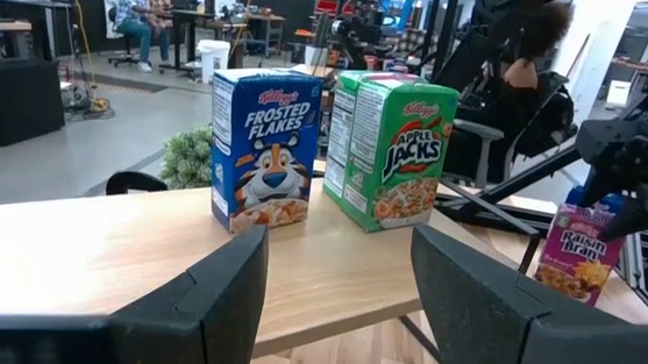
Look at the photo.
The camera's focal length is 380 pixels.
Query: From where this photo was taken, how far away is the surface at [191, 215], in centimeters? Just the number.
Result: 31.7
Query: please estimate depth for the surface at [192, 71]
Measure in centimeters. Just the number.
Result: 559.3
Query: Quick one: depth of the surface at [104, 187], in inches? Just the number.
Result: 95.6
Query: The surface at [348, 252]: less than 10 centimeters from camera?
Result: Nope
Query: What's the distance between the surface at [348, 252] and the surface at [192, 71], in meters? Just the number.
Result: 5.922
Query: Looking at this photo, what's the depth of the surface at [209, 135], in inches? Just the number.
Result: 21.9
